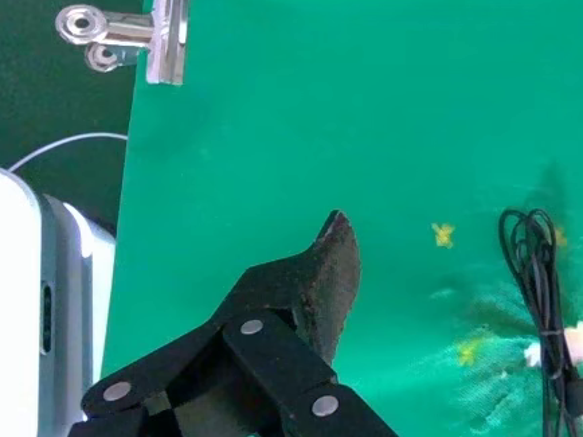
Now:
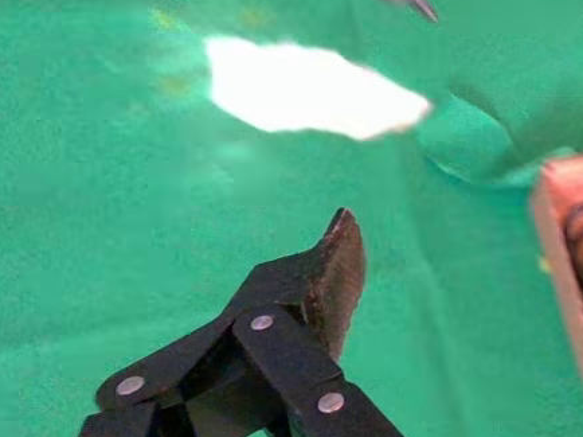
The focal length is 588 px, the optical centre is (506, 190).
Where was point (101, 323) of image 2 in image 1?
out of view
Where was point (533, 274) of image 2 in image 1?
out of view
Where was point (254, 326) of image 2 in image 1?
on the gripper
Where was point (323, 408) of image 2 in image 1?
on the gripper
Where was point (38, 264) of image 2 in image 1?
out of view
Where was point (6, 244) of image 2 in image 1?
out of view
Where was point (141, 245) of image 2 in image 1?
out of view
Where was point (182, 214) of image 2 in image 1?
out of view
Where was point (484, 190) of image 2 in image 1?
out of view
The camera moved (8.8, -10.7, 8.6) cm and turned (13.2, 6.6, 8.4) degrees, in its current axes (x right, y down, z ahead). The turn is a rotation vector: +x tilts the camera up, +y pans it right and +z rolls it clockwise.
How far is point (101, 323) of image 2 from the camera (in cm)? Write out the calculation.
Same point in image 1: out of view, so can't triangulate
Estimated depth ≈ 32.5 cm
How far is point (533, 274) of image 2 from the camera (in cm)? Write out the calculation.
Same point in image 1: out of view, so can't triangulate
Estimated depth ≈ 39.6 cm
